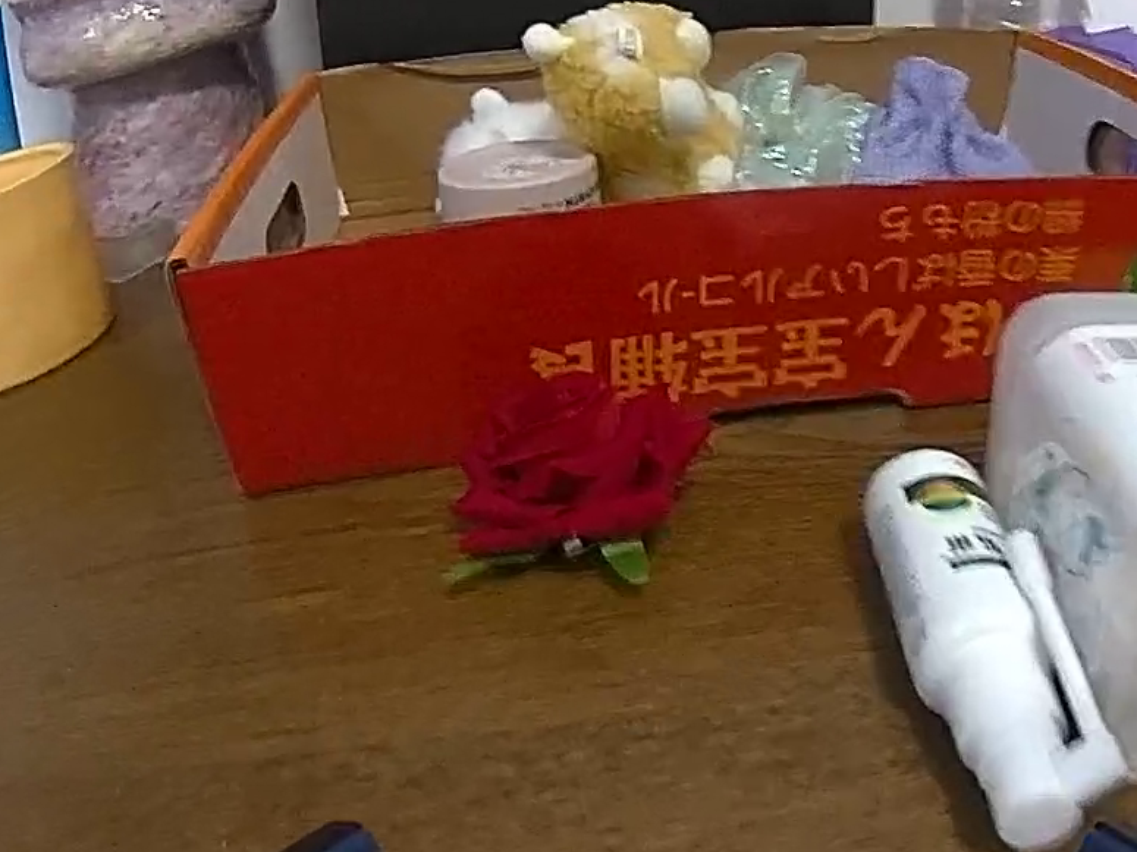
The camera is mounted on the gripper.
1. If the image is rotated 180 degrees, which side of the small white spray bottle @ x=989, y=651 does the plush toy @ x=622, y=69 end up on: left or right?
right
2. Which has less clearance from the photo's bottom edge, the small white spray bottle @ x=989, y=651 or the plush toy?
the small white spray bottle
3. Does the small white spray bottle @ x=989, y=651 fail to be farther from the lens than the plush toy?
yes
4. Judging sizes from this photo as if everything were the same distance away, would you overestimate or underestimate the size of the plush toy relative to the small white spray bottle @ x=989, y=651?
underestimate
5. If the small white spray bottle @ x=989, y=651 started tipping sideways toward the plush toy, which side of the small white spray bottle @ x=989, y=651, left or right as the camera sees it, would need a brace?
left
